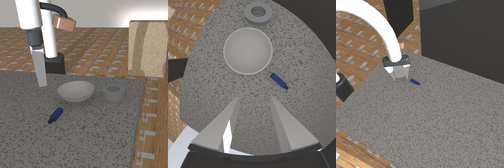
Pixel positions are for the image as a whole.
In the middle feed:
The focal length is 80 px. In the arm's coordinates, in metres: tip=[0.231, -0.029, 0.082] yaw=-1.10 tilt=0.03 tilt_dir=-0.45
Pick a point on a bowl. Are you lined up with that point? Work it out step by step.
Bowl: at (248, 51)
Where the gripper would land: (254, 87)
Error right in the image ≈ -0.012 m
Error up in the image ≈ 0.084 m
Image right, in the arm's axes = (cos(yaw), sin(yaw)) = (cos(-1.10), sin(-1.10)) = (0.454, -0.891)
Image up, in the arm's axes = (-sin(yaw), cos(yaw)) = (0.891, 0.454)
Move = error right · image right + error up · image up = -0.012 · (0.454, -0.891) + 0.084 · (0.891, 0.454) = (0.069, 0.049) m
Goal = tip + move = (0.231, -0.029) + (0.069, 0.049) = (0.300, 0.020) m
Length of the move = √(0.069² + 0.049²) = 0.085 m
Lined up (within 0.02 m)? 0.085 ≥ 0.02, so no
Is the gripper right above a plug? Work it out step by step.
Plug: at (279, 81)
Where the gripper would land: (254, 87)
Error right in the image ≈ 0.055 m
Error up in the image ≈ 0.018 m
Image right, in the arm's axes = (cos(yaw), sin(yaw)) = (cos(-1.10), sin(-1.10)) = (0.454, -0.891)
Image up, in the arm's axes = (-sin(yaw), cos(yaw)) = (0.891, 0.454)
Move = error right · image right + error up · image up = 0.055 · (0.454, -0.891) + 0.018 · (0.891, 0.454) = (0.041, -0.041) m
Goal = tip + move = (0.231, -0.029) + (0.041, -0.041) = (0.272, -0.070) m
Length of the move = √(0.041² + (-0.041)²) = 0.058 m
Lined up (within 0.02 m)? 0.058 ≥ 0.02, so no
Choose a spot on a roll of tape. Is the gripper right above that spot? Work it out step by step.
Roll of tape: at (260, 8)
Where the gripper would land: (254, 87)
Error right in the image ≈ 0.016 m
Error up in the image ≈ 0.190 m
Image right, in the arm's axes = (cos(yaw), sin(yaw)) = (cos(-1.10), sin(-1.10)) = (0.454, -0.891)
Image up, in the arm's axes = (-sin(yaw), cos(yaw)) = (0.891, 0.454)
Move = error right · image right + error up · image up = 0.016 · (0.454, -0.891) + 0.190 · (0.891, 0.454) = (0.177, 0.072) m
Goal = tip + move = (0.231, -0.029) + (0.177, 0.072) = (0.408, 0.043) m
Length of the move = √(0.177² + 0.072²) = 0.191 m
Lined up (within 0.02 m)? 0.191 ≥ 0.02, so no
